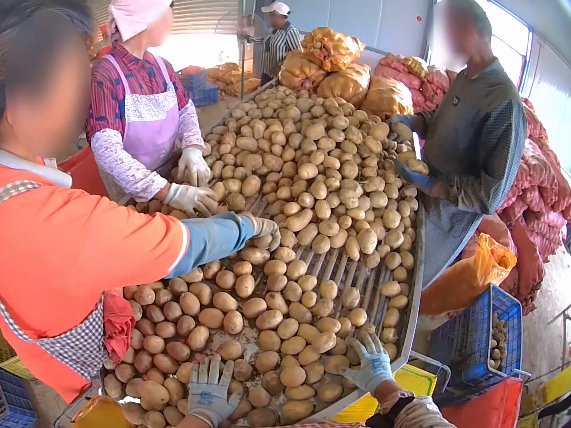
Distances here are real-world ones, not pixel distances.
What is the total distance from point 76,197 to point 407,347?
0.746 m

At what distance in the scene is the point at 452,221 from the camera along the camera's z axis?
31.37 inches

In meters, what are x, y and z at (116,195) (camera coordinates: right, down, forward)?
(-0.638, -0.076, 0.801)

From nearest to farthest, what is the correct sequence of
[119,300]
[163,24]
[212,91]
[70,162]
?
[119,300]
[163,24]
[70,162]
[212,91]

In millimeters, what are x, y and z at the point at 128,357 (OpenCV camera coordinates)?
(-350, 341, 432)

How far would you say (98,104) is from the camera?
0.502 meters

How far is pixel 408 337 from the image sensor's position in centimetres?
54.6

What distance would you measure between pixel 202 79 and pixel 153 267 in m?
3.542

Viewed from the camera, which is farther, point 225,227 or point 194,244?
point 225,227

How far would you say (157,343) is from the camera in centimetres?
47.1

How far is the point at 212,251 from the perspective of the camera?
1.530 feet

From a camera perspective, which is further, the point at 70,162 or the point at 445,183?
the point at 70,162

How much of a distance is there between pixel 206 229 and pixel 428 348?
1.444 m

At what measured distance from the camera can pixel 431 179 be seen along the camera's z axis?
76.9 cm

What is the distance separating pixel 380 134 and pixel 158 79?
2.590 ft

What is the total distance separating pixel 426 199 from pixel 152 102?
41.13 inches

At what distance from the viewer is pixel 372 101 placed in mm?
1242

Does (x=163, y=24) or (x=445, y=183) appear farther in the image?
(x=445, y=183)

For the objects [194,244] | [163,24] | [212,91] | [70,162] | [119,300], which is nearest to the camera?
[194,244]

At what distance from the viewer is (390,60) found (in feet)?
8.435

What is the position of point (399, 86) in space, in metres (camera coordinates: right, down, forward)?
(0.782, -0.816, 1.380)

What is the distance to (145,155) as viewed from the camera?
74.5 centimetres

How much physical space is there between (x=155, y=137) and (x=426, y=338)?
188.6 cm
